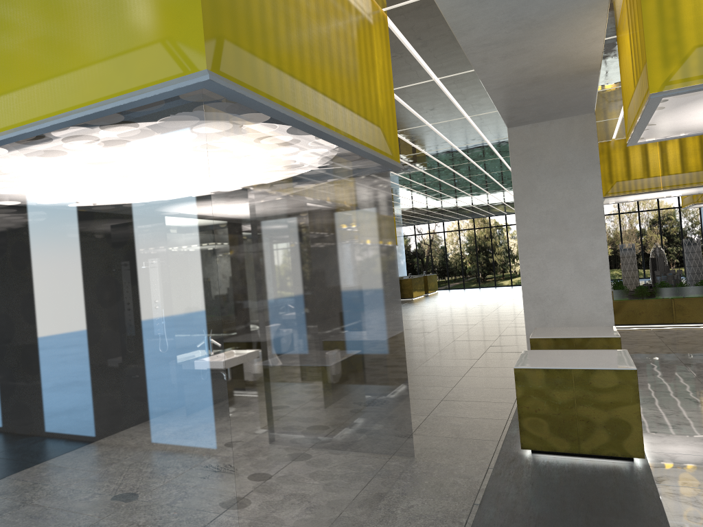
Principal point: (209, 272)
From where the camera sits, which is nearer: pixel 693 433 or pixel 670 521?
pixel 670 521

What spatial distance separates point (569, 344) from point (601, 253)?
3449 millimetres

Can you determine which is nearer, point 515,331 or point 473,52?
point 473,52

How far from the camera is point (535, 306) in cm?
1267

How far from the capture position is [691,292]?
17954 millimetres

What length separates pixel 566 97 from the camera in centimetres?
1062

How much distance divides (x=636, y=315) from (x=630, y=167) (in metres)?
4.63

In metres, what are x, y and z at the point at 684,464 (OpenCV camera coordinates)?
(5.53, 2.23, 6.82)

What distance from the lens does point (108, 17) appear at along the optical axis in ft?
13.7

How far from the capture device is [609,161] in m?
18.4

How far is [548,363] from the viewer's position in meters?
7.58

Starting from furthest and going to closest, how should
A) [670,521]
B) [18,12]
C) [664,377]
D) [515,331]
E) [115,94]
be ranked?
[515,331]
[664,377]
[670,521]
[18,12]
[115,94]

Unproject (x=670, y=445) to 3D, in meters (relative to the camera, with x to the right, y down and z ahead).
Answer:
(5.88, 2.21, 7.48)

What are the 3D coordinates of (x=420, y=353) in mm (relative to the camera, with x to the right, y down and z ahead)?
(6029, 2304, 16737)

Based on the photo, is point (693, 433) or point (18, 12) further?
point (693, 433)

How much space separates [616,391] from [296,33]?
5659 millimetres

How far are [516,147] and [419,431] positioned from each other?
23.9 ft

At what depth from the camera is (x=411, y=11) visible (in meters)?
7.72

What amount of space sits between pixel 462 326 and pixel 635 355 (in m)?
8.72

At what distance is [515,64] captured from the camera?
8.58 metres

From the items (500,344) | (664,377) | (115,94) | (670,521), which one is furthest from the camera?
(500,344)

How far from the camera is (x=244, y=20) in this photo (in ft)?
14.0

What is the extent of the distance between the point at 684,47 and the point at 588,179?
6732mm
